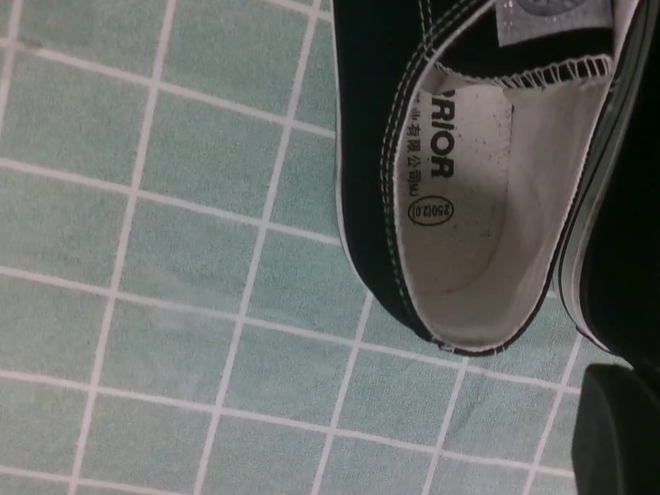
In this image, the spot at (199, 283) is behind the spot at (608, 468) by roughly 7.0 inches.
In this image, the spot at (140, 247) is behind the spot at (365, 18) by roughly 2.7 inches.
The canvas sneakers at (458, 165) lies at roughly 9.9 inches from the camera.
In this image, the depth of the spot at (74, 107) is roughly 10.1 inches.
The segment joining the spot at (188, 195) and the canvas sneakers at (458, 165) has a length of 4.2 inches.
The distance separating the spot at (221, 15) and the spot at (74, 107) is roughly 2.6 inches.
